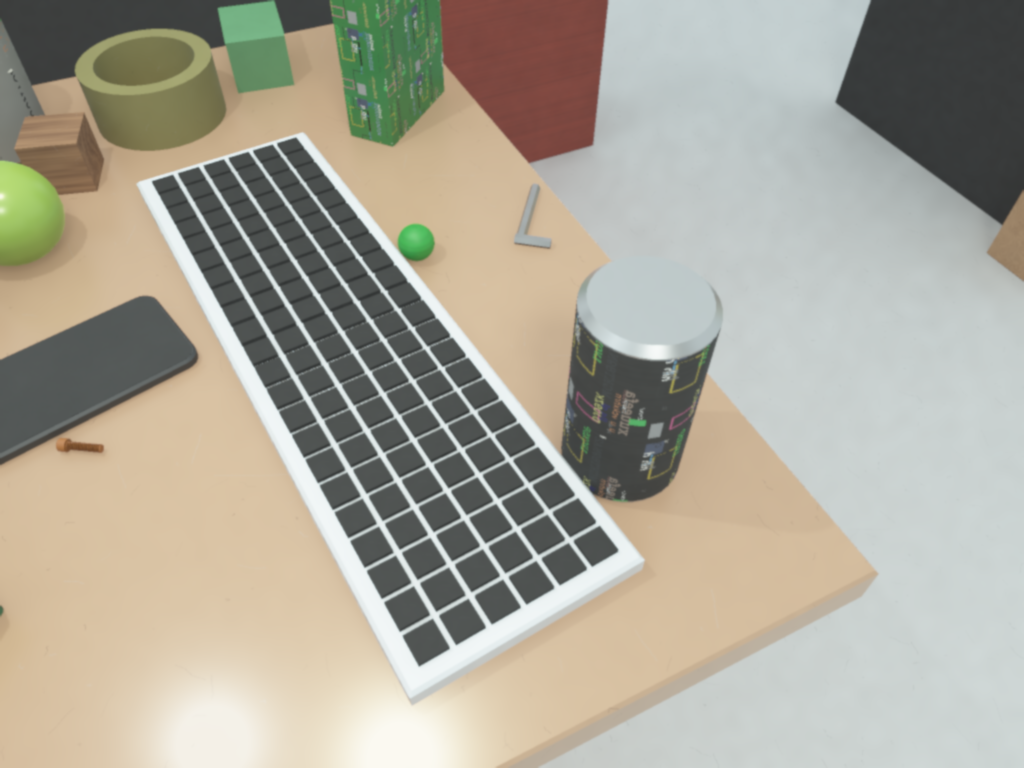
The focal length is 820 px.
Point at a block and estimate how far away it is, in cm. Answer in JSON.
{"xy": [256, 46], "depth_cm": 67.5}
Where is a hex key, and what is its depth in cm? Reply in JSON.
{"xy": [526, 222], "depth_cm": 58.3}
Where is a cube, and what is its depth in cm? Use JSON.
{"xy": [61, 151], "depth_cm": 58.0}
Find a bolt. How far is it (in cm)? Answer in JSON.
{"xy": [77, 446], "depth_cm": 45.2}
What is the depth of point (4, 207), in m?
0.511
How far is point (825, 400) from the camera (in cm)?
154.8
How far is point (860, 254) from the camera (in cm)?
182.3
